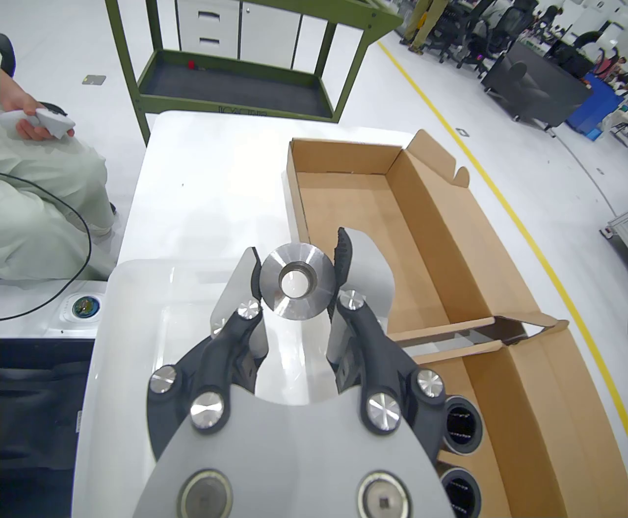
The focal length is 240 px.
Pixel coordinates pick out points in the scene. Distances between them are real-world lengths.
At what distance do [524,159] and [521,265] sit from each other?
156.1cm

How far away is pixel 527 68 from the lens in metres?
2.449

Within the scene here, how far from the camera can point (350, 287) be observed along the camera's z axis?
99 mm

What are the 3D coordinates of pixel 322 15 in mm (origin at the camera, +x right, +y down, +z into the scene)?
(40, -605, 574)

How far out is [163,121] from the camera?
0.441 meters

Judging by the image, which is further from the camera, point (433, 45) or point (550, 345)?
point (433, 45)

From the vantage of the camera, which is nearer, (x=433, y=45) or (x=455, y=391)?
(x=455, y=391)

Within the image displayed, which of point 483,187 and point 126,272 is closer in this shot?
point 126,272

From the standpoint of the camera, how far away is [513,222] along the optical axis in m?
1.526

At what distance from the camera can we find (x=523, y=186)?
1846 millimetres

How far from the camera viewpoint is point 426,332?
10.15 inches

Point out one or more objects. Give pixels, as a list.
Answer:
- silver metal ring [275, 292]

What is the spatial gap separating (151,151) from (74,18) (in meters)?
2.861

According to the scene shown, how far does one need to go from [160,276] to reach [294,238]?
19.0 centimetres

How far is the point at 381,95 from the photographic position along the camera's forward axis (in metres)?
2.047

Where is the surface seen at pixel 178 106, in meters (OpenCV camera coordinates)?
(-0.401, -0.443, 0.711)

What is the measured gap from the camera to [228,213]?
0.367 metres

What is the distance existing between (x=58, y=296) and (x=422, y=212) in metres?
0.733
